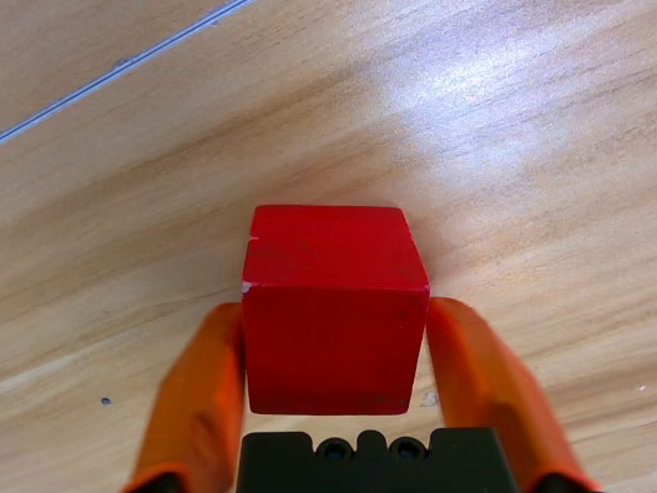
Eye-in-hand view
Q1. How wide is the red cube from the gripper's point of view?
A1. Approx. 3.9 cm.

